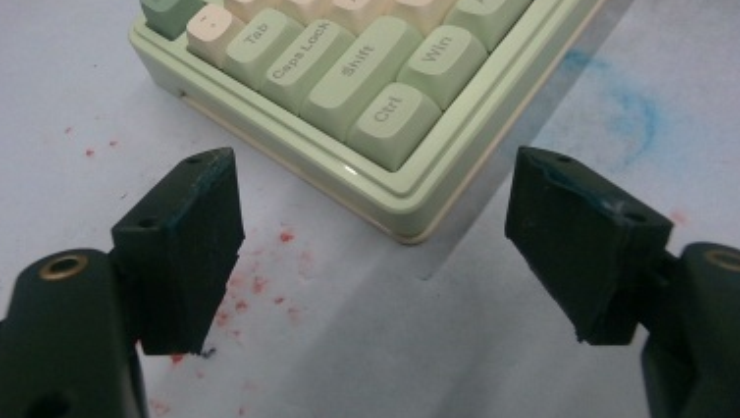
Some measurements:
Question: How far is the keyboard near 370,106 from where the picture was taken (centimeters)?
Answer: 11.8 centimeters.

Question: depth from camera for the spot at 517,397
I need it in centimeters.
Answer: 10.6 centimeters.

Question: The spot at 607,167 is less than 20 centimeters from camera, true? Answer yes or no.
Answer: Yes.

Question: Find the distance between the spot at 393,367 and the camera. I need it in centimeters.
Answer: 11.6 centimeters.

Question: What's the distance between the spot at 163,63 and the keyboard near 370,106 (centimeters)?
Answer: 8.8 centimeters.

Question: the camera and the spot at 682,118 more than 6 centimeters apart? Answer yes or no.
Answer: Yes.

